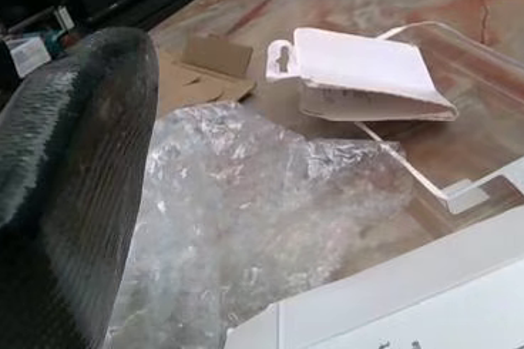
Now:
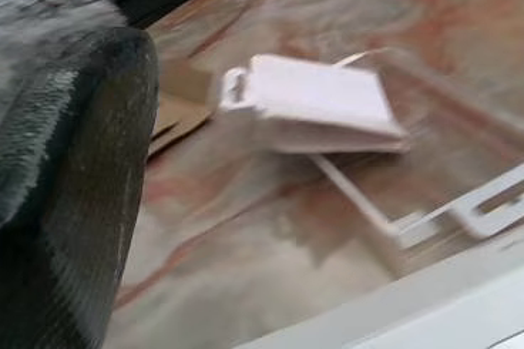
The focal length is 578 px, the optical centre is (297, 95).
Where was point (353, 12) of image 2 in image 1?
out of view
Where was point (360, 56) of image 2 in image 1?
[401, 29]
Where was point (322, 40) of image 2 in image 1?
[361, 15]
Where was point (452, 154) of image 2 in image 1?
[499, 123]
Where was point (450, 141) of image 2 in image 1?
[497, 111]
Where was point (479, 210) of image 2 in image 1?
out of view
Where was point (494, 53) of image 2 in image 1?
out of view
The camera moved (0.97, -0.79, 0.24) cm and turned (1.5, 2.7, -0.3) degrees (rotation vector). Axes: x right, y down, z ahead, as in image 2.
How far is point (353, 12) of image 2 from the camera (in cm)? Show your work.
Match in image 1: out of view, so can't triangulate
Estimated depth ≈ 52.7 cm
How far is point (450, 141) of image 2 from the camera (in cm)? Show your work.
Match in image 1: (497, 111)
Lens distortion: small
Without the rotation = (497, 111) rotated by (-1.5, -2.7, 0.3) degrees = (467, 127)
Shift in x = 467 − 450 = 17 px
Pixels from centre = 467 − 297 = 170 px
Depth = (focal length × move right − pixels from centre × move ahead) ÷ shift = (578 × 0.97 − 170 × 0.24) ÷ 17 = (560.66 − 40.8) ÷ 17 = 519.86 ÷ 17 = 30.6 cm
